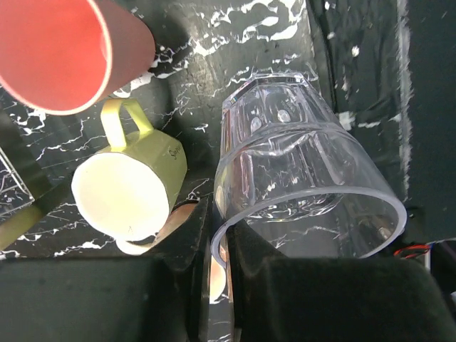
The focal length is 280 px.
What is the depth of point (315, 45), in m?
0.272
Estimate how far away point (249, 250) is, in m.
0.083
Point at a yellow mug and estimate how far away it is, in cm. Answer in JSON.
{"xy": [129, 193], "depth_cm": 23.1}
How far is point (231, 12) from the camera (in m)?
0.267
